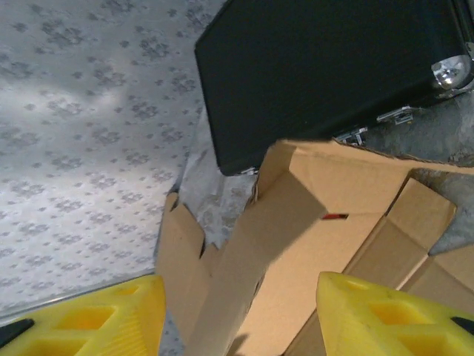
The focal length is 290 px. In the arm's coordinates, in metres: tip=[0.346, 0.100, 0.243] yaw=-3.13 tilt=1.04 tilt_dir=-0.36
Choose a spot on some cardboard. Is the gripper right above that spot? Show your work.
Cardboard: at (282, 241)
Going straight down, the gripper lands at: (457, 213)
Error right in the picture ≈ -0.057 m
Error up in the picture ≈ -0.015 m
Picture right, in the arm's axes = (cos(yaw), sin(yaw)) = (cos(-3.13), sin(-3.13)) = (-1.000, -0.012)
Picture up, in the arm's axes = (-sin(yaw), cos(yaw)) = (0.012, -1.000)
Move = error right × picture right + error up × picture up = -0.057 × (-1.000, -0.012) + (-0.015) × (0.012, -1.000) = (0.057, 0.016) m
Goal = tip + move = (0.346, 0.100) + (0.057, 0.016) = (0.403, 0.116) m
Distance to move = √(0.057² + 0.016²) = 0.059 m
Lined up (within 0.02 m)? 0.059 ≥ 0.02, so no
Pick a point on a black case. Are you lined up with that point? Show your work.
Black case: at (297, 70)
Going straight down, the gripper lands at: (457, 213)
Error right in the picture ≈ -0.132 m
Error up in the picture ≈ 0.112 m
Picture right, in the arm's axes = (cos(yaw), sin(yaw)) = (cos(-3.13), sin(-3.13)) = (-1.000, -0.012)
Picture up, in the arm's axes = (-sin(yaw), cos(yaw)) = (0.012, -1.000)
Move = error right × picture right + error up × picture up = -0.132 × (-1.000, -0.012) + 0.112 × (0.012, -1.000) = (0.133, -0.110) m
Goal = tip + move = (0.346, 0.100) + (0.133, -0.110) = (0.479, -0.010) m
Distance to move = √(0.133² + (-0.110)²) = 0.173 m
Lined up (within 0.02 m)? 0.173 ≥ 0.02, so no
